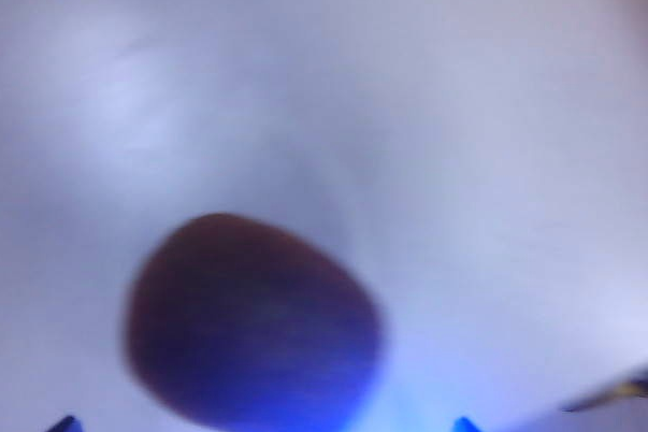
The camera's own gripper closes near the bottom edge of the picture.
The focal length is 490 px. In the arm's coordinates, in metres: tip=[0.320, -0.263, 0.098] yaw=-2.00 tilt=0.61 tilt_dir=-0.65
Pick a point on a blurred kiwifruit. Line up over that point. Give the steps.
Blurred kiwifruit: at (253, 330)
Spot straight below the gripper: (252, 358)
Offset right in the picture ≈ 0.000 m
Offset up in the picture ≈ 0.010 m
Picture right, in the arm's axes = (cos(yaw), sin(yaw)) = (cos(-2.00), sin(-2.00)) = (-0.416, -0.909)
Picture up, in the arm's axes = (-sin(yaw), cos(yaw)) = (0.909, -0.416)
Move = offset right * picture right + offset up * picture up = 0.000 * (-0.416, -0.909) + 0.010 * (0.909, -0.416) = (0.009, -0.004) m
Goal = tip + move = (0.320, -0.263) + (0.009, -0.004) = (0.329, -0.267) m
Length of the move = sqrt(0.009^2 + (-0.004)^2) = 0.010 m
Lined up before moving (within 0.02 m)? 0.010 < 0.02, so yes
